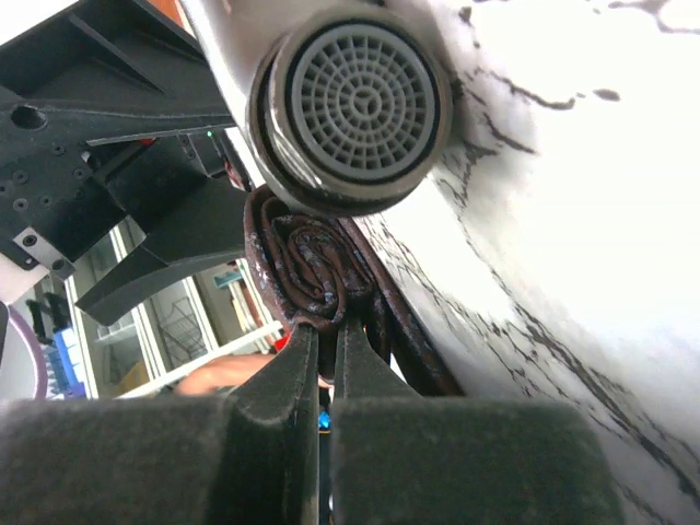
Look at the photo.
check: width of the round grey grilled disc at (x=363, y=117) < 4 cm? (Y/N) Y.
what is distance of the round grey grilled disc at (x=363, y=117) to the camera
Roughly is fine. The round grey grilled disc at (x=363, y=117) is at a depth of 5 cm.
